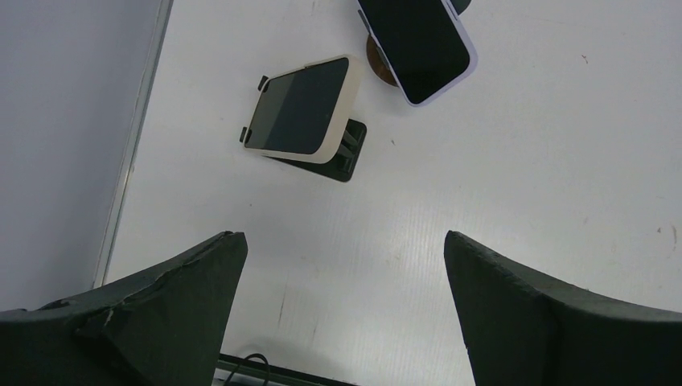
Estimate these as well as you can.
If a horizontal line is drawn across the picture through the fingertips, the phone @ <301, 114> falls above it.
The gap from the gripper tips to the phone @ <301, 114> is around 0.139 metres.
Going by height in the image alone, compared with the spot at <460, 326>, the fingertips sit higher.
